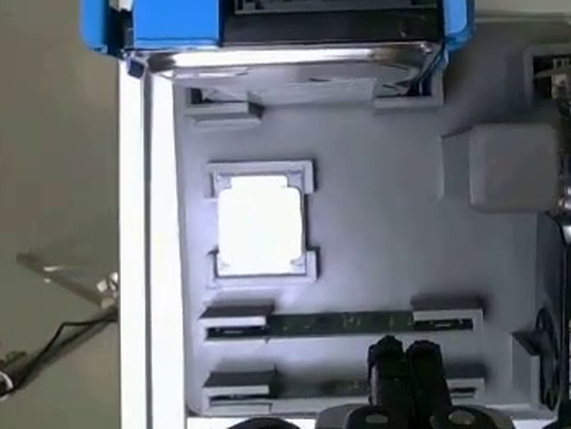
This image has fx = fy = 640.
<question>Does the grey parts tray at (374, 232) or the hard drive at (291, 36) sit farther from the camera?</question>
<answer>grey parts tray</answer>
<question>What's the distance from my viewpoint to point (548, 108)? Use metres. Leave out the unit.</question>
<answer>0.282</answer>
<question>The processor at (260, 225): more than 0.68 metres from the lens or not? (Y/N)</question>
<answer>N</answer>
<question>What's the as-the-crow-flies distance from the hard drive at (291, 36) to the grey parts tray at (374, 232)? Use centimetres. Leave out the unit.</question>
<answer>16.6</answer>
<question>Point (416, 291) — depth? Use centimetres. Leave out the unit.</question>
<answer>34.0</answer>
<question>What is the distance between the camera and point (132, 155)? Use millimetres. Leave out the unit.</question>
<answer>362</answer>
